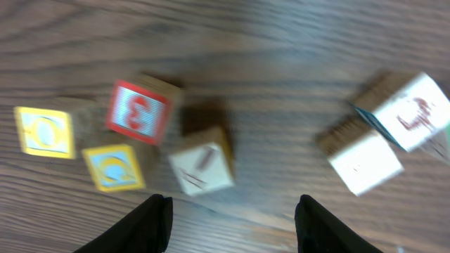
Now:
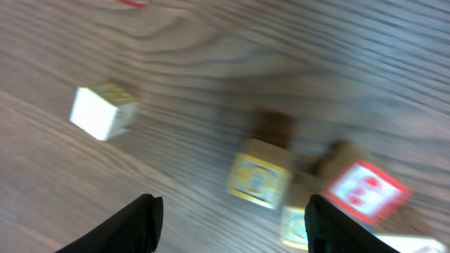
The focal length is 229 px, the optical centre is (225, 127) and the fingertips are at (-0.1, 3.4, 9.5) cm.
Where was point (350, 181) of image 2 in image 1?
[123, 106]
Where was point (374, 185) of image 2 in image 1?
[143, 104]
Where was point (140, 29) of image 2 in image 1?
out of view
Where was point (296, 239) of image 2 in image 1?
[107, 183]
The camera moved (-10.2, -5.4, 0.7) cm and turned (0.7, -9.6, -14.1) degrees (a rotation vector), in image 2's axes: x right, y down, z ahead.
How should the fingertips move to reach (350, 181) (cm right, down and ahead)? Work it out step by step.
Match in image 1: (123, 106)
Lens distortion: small
With the camera's turn undone = (123, 106) rotated by (-0.7, 9.6, 14.1) degrees = (173, 92)
Shift in x = 173 − 350 = -177 px
Pixels from centre = 173 − 225 = -52 px
Depth = (focal length × move right − pixels from centre × move ahead) / shift = (229 × (-10.2) − (-52) × 0.7) / (-177) = (-2335.8 − (-36.4)) / (-177) = -2299.4 / (-177) = 13.0 cm
Right of the camera = (x − centre x) × depth / focal length = (350 − 225) × 13.0 / 229 = 7.1 cm
Down from the camera = (y − centre y) × depth / focal length = (181 − 127) × 13.0 / 229 = 3.1 cm
Offset = (right, down, depth) − fingertips = (7.1, 3.1, 13.0) − (-0.1, 3.4, 9.5) = (7.2, -0.3, 3.5) cm
Between the fingers? no
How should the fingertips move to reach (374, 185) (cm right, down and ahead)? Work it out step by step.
Match in image 1: (143, 104)
Lens distortion: small
With the camera's turn undone = (143, 104) rotated by (-0.7, 9.6, 14.1) degrees = (191, 94)
Shift in x = 191 − 374 = -183 px
Pixels from centre = 191 − 225 = -34 px
Depth = (focal length × move right − pixels from centre × move ahead) / shift = (229 × (-10.2) − (-34) × 0.7) / (-183) = (-2335.8 − (-23.8)) / (-183) = -2312 / (-183) = 12.6 cm
Right of the camera = (x − centre x) × depth / focal length = (374 − 225) × 12.6 / 229 = 8.2 cm
Down from the camera = (y − centre y) × depth / focal length = (185 − 127) × 12.6 / 229 = 3.2 cm
Offset = (right, down, depth) − fingertips = (8.2, 3.2, 12.6) − (-0.1, 3.4, 9.5) = (8.3, -0.2, 3.1) cm
Between the fingers? no
